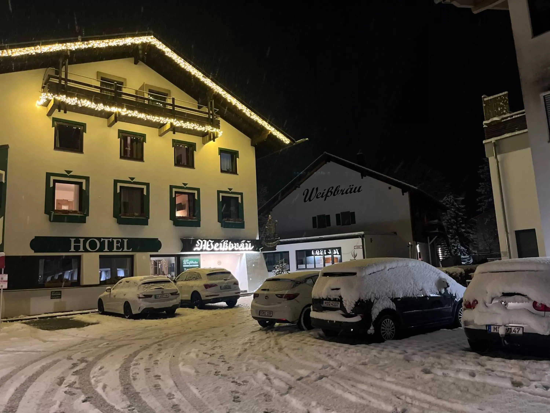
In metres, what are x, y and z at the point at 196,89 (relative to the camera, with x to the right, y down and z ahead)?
(-4.62, -6.86, 24.14)

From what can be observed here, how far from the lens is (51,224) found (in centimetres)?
1838

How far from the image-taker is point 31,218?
17922mm

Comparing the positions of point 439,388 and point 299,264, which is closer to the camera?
point 439,388

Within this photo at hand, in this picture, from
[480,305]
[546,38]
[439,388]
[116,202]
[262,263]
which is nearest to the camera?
[439,388]

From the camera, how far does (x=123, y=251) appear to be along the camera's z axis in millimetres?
20188

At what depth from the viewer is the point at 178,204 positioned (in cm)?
2308

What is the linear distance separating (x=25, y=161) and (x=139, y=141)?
220 inches

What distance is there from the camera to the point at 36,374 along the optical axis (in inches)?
283

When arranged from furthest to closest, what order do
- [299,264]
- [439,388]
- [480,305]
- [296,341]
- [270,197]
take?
1. [270,197]
2. [299,264]
3. [296,341]
4. [480,305]
5. [439,388]

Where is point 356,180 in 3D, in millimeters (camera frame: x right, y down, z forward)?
(6825, -2152, 34250)

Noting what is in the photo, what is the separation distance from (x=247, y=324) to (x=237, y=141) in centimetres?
1560

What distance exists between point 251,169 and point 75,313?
13092 mm

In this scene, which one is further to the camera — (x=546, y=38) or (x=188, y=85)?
(x=188, y=85)

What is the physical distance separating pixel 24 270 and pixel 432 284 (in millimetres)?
16371

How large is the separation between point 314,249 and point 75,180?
17.7 metres

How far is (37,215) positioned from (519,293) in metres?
18.4

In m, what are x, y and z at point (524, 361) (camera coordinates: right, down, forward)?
(3.97, 2.47, 6.51)

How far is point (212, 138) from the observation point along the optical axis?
2386 centimetres

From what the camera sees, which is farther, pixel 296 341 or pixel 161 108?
pixel 161 108

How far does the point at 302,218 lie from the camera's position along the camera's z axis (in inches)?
1462

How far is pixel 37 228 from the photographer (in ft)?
59.1

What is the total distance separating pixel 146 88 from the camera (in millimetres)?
22547
